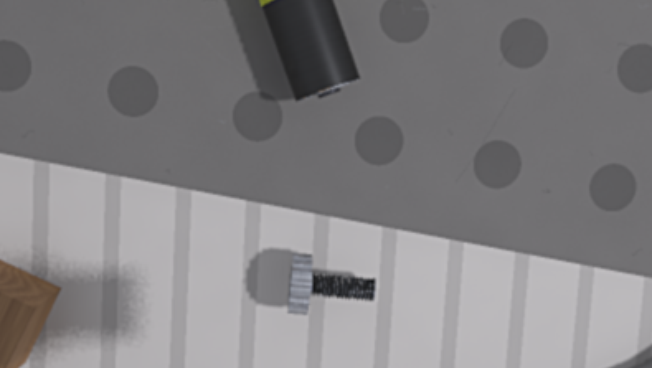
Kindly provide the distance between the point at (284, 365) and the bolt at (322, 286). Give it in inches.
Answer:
Estimated: 1.3 inches.
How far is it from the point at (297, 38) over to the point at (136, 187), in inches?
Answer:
approx 2.8 inches
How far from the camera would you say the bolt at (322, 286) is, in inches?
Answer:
It's 9.3 inches away.
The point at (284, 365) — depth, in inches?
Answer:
Close to 9.8 inches.
